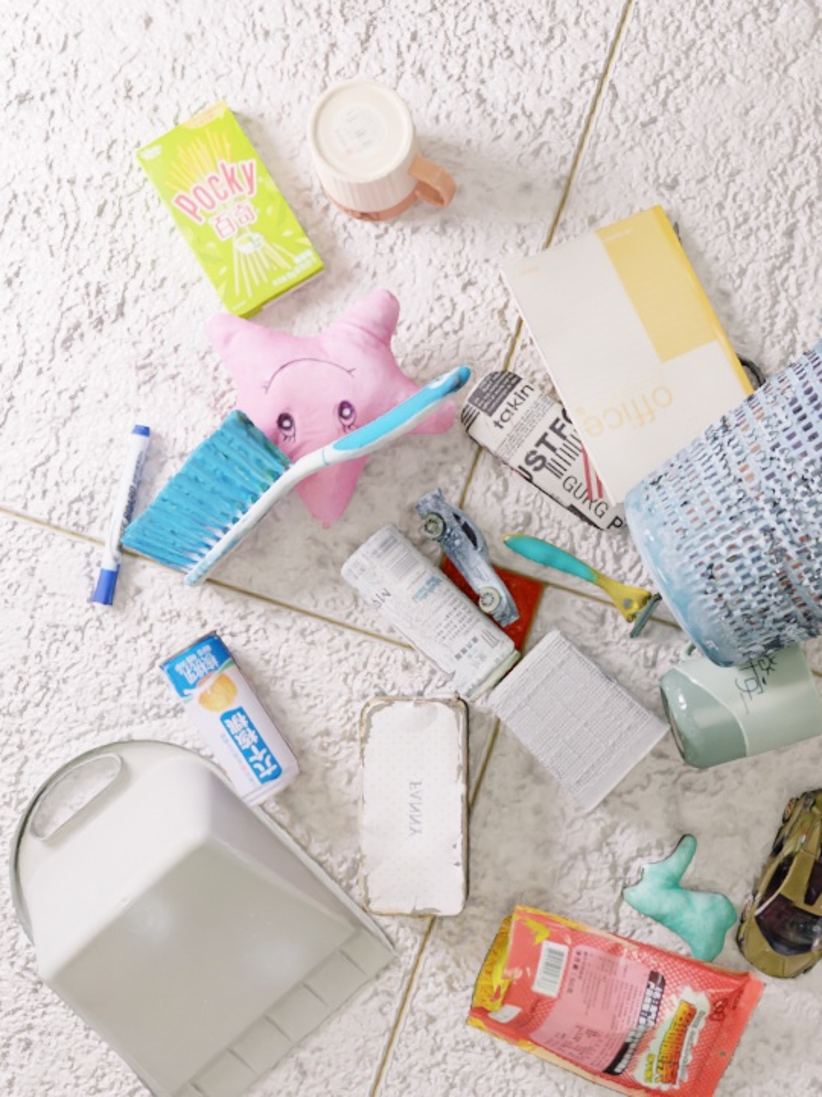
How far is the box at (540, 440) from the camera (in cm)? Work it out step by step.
Edges: (462, 404), (622, 524)
True span ≈ 15.6 cm
Apparent span = √((622 − 462)² + (524 − 404)²) = 200 px
Focal length ≈ 1400 px
Depth = focal length × true span ÷ apparent span = 1400 × 15.6 ÷ 200 = 109.2 cm
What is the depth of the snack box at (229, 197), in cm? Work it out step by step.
Edges: (177, 125), (280, 296)
True span ≈ 15.8 cm
Apparent span = √((280 − 177)² + (296 − 125)²) = 200 px
Depth = focal length × true span ÷ apparent span = 1400 × 15.8 ÷ 200 = 110.6 cm
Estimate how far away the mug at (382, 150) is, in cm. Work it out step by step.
Edges: (327, 89), (404, 212)
True span ≈ 11.0 cm
Apparent span = √((404 − 327)² + (212 − 89)²) = 145 px
Depth = focal length × true span ÷ apparent span = 1400 × 11.0 ÷ 145 = 106.2 cm
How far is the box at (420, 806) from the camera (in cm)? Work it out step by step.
Edges: (413, 698), (413, 915)
True span ≈ 16.8 cm
Apparent span = 915 − 698 = 217 px
Depth = focal length × true span ÷ apparent span = 1400 × 16.8 ÷ 217 = 108.4 cm
